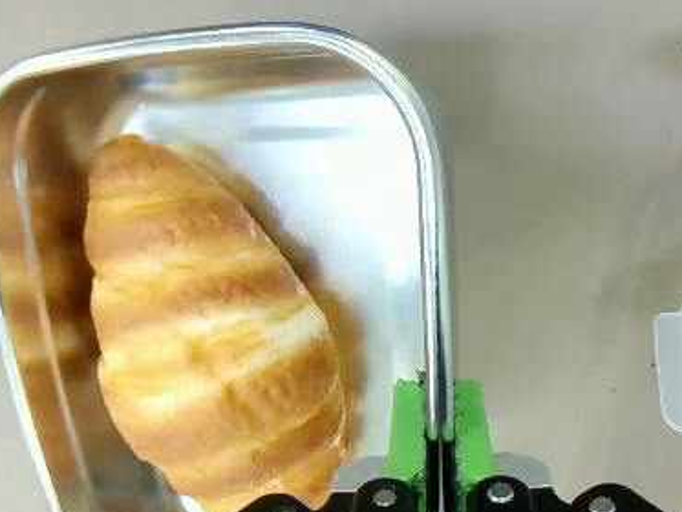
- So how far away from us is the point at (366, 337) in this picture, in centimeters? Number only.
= 20.4
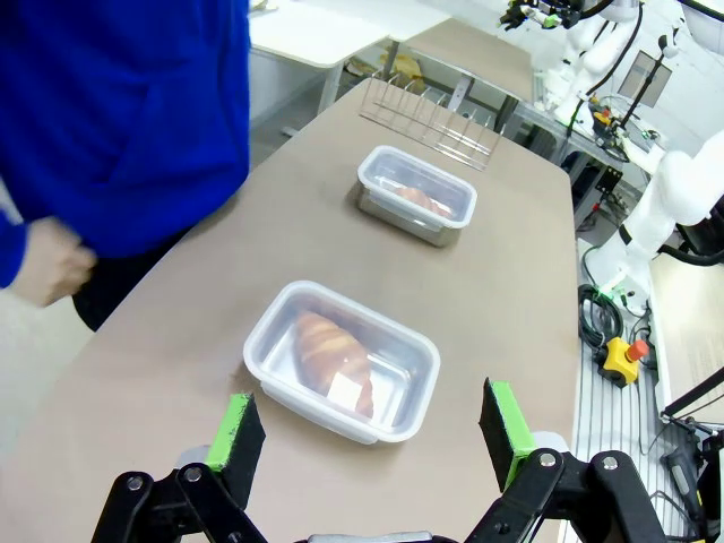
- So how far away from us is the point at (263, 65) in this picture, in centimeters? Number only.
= 215.7
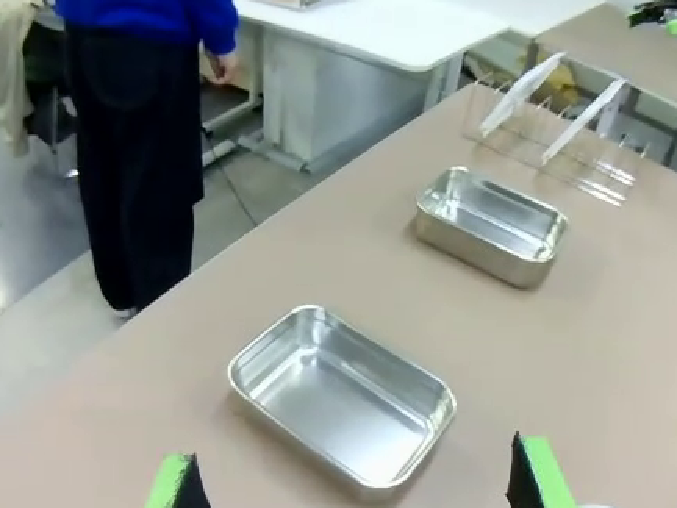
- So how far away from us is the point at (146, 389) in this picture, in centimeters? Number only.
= 52.2
